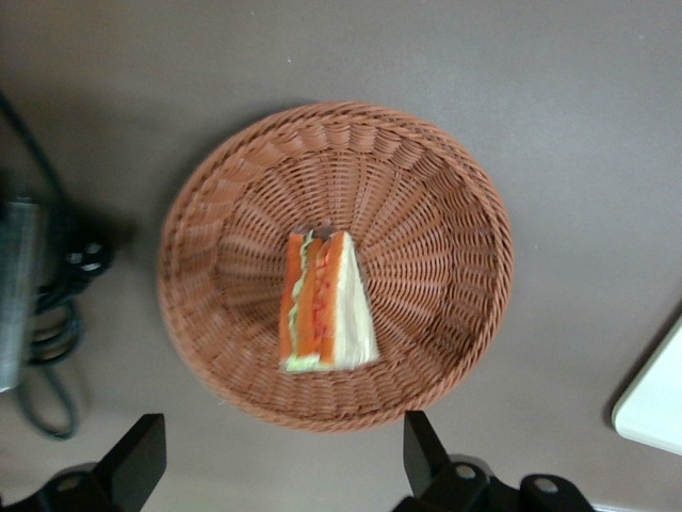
**Compute the depth of the point at (263, 129) in camera coordinates.**
11.6 inches.

**Let me know the depth of the point at (181, 184).**
About 13.8 inches from the camera.

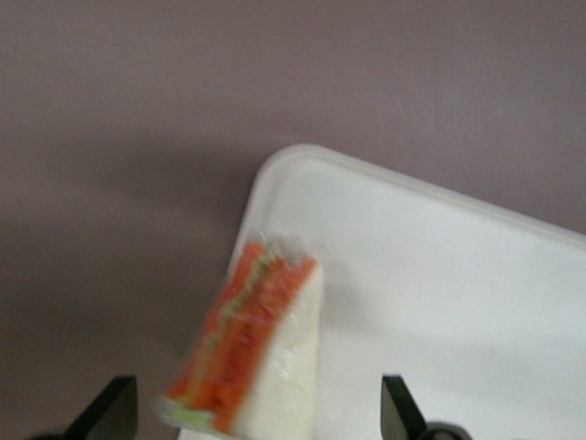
**Compute the depth of the point at (486, 217) in camera coordinates.**
10.7 inches.

**Let me know the depth of the point at (392, 280).**
About 11.3 inches from the camera.

